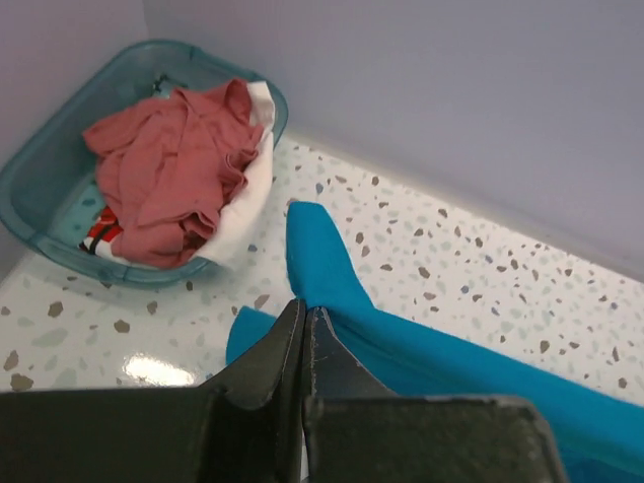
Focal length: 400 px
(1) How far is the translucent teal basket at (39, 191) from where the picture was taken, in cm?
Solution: ~47.0 centimetres
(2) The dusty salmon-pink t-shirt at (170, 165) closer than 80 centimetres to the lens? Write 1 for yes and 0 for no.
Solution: 1
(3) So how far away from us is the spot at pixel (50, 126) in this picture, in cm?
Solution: ~47.3 centimetres
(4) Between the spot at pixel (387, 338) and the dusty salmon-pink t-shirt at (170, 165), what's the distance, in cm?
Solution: ~45.7 centimetres
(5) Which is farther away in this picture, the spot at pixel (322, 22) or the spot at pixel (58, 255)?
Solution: the spot at pixel (322, 22)
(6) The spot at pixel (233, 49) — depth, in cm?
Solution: ~58.6 centimetres
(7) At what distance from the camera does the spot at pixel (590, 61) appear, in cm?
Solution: ~46.0 centimetres
